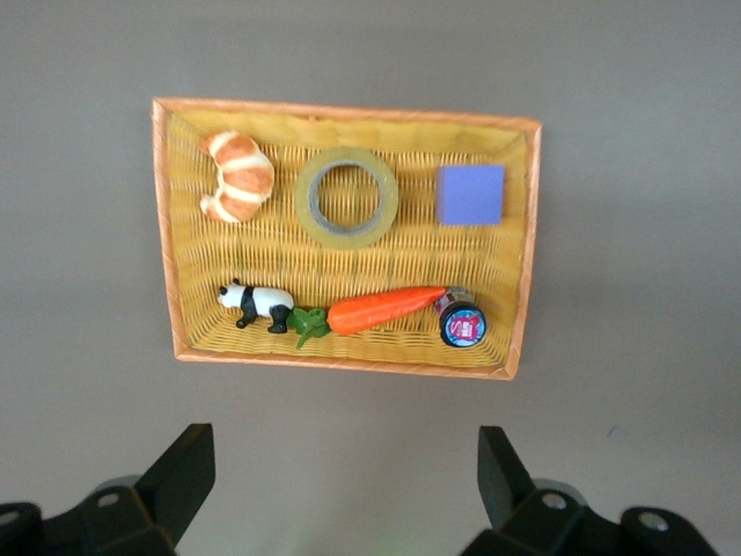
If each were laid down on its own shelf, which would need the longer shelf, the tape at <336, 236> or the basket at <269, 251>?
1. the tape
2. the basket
2.
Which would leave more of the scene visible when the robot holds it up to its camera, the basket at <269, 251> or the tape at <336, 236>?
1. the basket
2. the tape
2.
